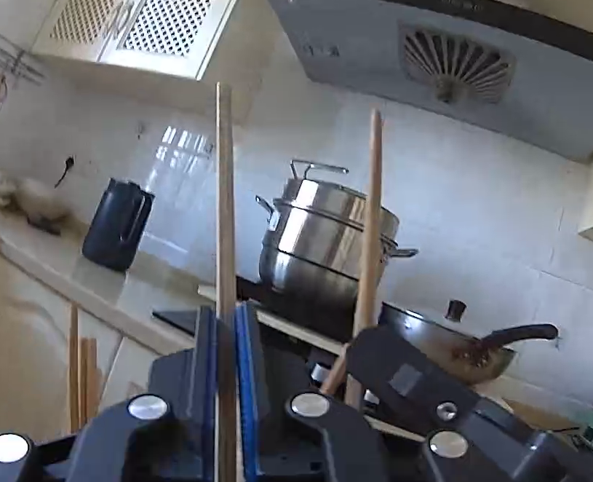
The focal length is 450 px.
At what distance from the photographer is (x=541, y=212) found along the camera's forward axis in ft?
3.69

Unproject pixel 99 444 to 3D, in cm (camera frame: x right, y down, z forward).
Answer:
(-3.3, 3.6, 6.7)

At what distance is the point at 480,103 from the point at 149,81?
0.95 meters

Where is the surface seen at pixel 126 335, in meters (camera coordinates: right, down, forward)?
(-0.294, 0.171, 0.737)

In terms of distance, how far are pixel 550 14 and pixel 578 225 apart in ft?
1.86

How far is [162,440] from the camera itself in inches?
3.00

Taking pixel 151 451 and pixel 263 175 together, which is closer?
pixel 151 451

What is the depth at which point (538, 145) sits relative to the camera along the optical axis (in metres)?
1.14

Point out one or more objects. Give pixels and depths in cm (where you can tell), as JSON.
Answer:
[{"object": "black kettle", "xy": [118, 225], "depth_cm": 107.3}, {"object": "wooden chopstick", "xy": [223, 214]}, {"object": "wok", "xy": [458, 345], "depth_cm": 75.2}, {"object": "steel pot", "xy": [327, 243], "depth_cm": 89.6}]

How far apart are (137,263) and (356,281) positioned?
28.74 inches

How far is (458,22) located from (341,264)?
544 mm

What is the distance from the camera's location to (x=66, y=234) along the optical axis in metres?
1.29

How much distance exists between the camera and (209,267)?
1.37m

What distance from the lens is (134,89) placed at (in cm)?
134.0

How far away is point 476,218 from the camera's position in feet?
3.84

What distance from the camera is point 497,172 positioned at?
1.17m

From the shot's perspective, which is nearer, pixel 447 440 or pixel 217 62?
pixel 447 440

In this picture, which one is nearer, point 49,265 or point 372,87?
point 49,265
